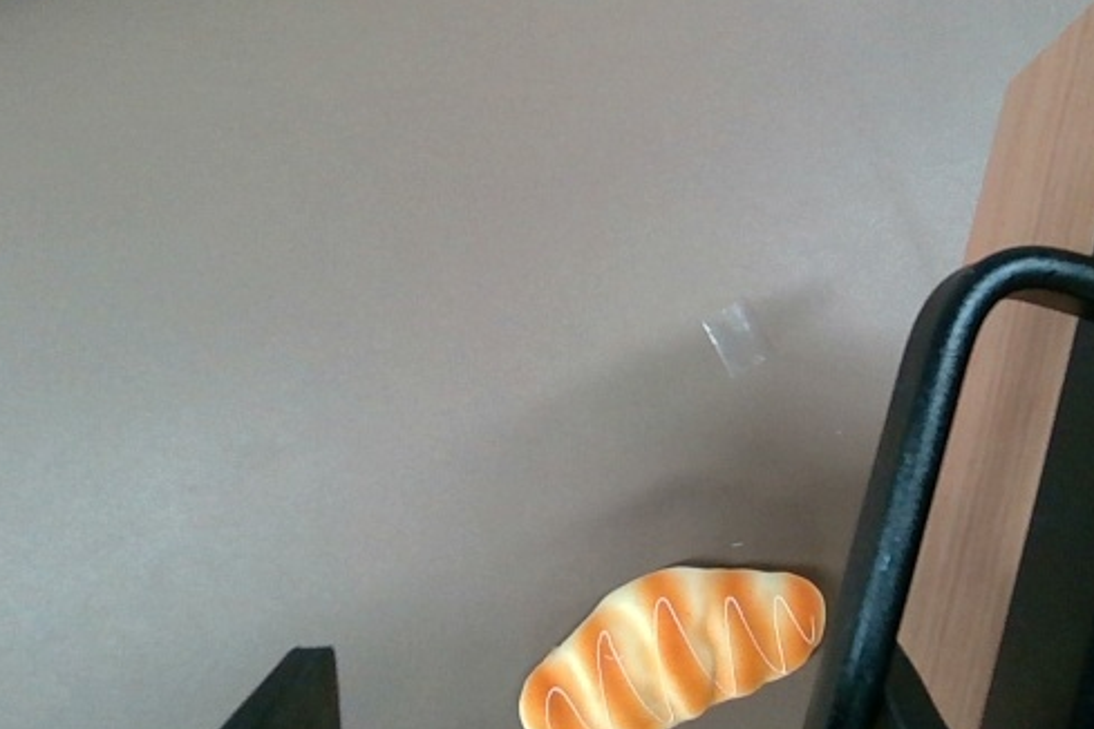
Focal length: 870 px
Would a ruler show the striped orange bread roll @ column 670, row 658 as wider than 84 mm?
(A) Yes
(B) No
B
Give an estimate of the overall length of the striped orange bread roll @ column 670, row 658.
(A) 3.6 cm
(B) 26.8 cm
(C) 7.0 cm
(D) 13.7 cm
D
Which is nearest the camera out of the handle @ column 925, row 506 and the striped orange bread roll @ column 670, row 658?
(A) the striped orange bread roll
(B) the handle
B
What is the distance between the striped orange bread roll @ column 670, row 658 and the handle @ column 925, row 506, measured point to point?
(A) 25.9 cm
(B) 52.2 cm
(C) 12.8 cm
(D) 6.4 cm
A
